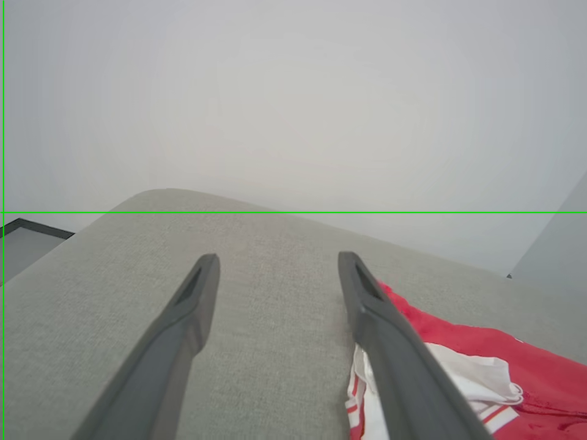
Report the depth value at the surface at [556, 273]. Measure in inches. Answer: 30.4 inches
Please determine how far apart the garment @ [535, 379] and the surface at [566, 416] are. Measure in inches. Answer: 1.5 inches
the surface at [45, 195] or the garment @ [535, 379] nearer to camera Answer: the garment @ [535, 379]
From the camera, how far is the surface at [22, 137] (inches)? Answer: 29.3 inches
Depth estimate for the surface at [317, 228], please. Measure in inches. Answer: 20.0 inches
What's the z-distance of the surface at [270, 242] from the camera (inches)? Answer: 16.9 inches
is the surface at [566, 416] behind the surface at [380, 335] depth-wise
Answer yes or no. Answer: yes
